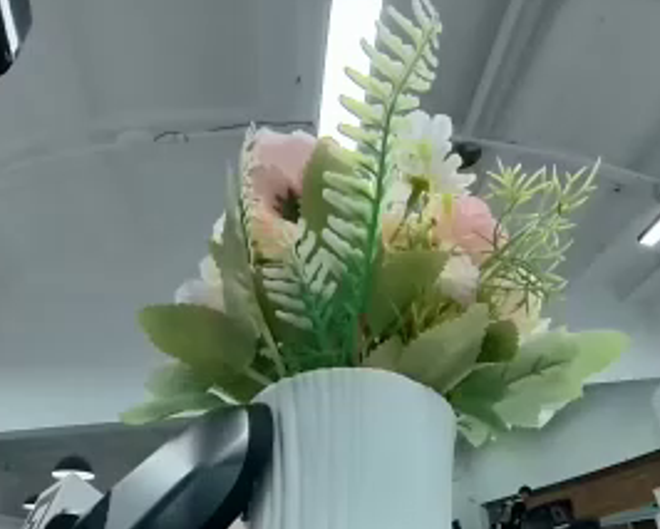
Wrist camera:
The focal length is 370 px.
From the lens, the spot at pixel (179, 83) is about 2.28 metres away.
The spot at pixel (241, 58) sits 2.23 metres from the camera.
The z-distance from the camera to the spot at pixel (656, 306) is 3.67 metres.
